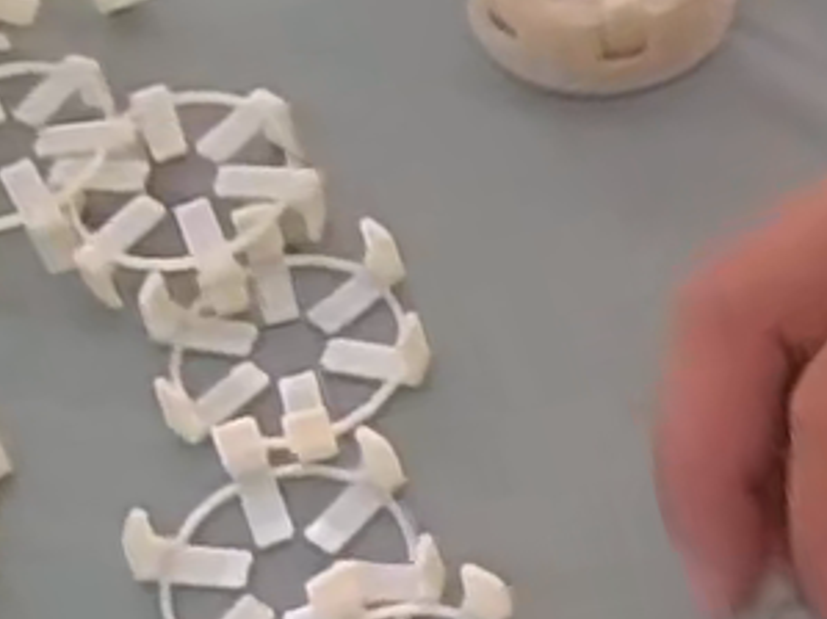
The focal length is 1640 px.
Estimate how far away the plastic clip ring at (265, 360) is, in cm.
34.8
